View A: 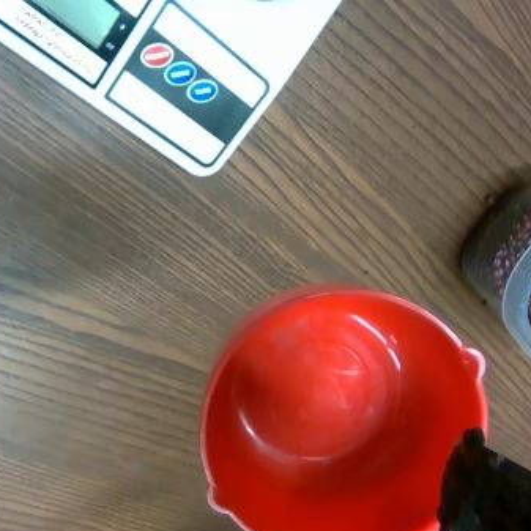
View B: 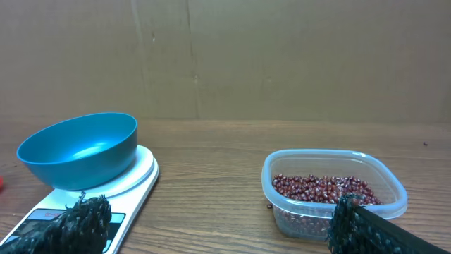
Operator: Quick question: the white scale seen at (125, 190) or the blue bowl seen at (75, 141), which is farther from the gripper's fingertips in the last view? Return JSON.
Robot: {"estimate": "blue bowl"}
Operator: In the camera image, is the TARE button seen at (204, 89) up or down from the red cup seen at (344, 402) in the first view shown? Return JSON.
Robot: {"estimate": "up"}
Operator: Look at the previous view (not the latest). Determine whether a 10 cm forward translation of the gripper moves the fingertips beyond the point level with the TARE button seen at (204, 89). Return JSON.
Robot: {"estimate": false}
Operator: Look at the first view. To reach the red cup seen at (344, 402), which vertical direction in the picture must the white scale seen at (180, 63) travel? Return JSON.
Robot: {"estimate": "down"}
